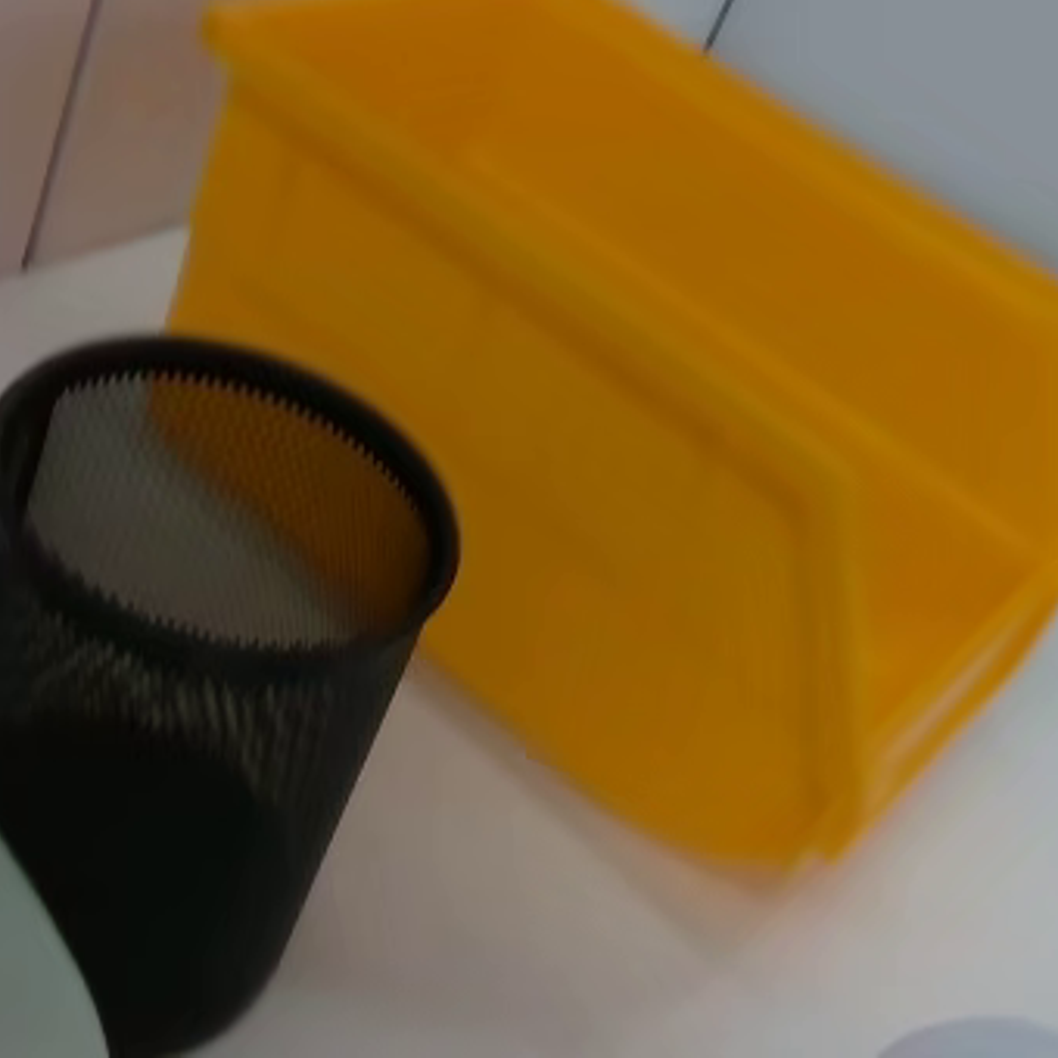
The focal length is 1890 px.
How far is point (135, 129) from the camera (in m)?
0.544
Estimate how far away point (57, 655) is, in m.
0.300
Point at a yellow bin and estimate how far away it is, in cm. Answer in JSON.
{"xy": [751, 418], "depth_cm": 37.0}
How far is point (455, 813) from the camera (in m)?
0.426
